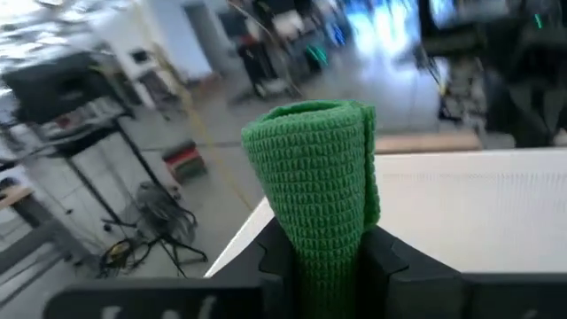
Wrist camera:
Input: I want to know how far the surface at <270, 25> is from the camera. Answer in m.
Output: Roughly 3.93m.
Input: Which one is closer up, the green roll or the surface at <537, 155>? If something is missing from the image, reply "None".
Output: The green roll.
